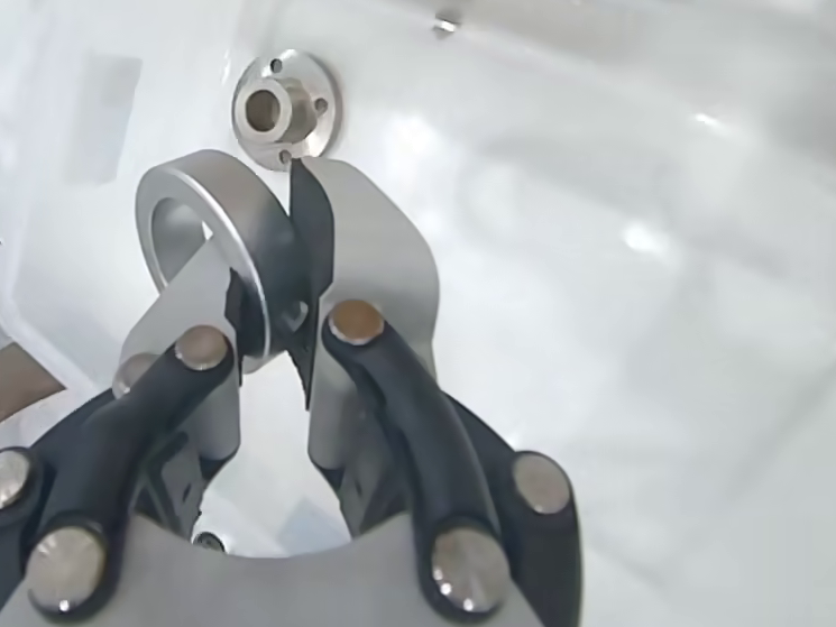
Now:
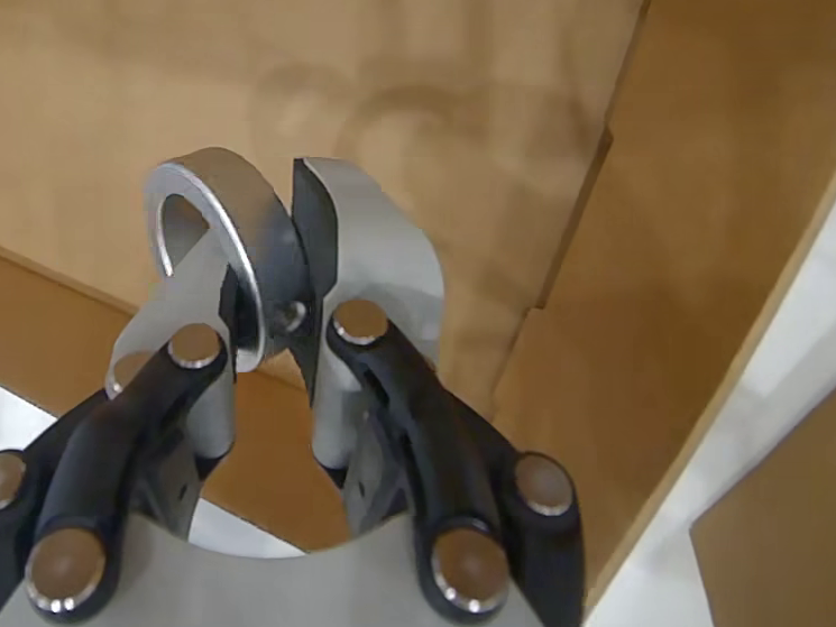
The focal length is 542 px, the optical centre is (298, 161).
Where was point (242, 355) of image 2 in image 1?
on the gripper
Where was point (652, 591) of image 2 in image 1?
[750, 181]
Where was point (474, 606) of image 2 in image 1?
on the gripper
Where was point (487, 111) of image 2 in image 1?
out of view
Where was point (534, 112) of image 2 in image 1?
out of view
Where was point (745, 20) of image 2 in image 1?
out of view
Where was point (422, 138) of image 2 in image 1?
out of view
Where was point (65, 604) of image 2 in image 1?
on the gripper
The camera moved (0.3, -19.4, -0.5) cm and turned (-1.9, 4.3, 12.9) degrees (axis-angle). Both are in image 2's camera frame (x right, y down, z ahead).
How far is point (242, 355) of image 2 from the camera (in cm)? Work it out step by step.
Same point in image 1: it moves with the camera, so can't triangulate
Depth by eye ≈ 10.7 cm
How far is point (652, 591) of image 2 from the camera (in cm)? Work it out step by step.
Same point in image 1: (750, 181)
Lens distortion: too large to triangulate
Depth by eye ≈ 19.1 cm
